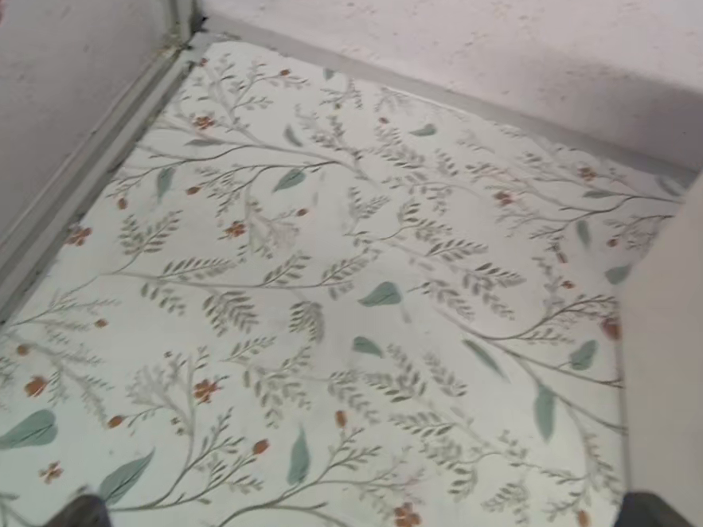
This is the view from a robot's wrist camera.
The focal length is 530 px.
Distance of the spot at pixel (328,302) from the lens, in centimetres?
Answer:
38.0
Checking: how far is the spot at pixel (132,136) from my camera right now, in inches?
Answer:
18.1
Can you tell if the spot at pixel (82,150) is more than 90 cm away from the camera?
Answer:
No.
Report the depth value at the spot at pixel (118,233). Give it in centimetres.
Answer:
38.9
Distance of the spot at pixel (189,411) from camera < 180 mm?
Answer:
No.
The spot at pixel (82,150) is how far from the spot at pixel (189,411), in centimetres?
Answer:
25.8
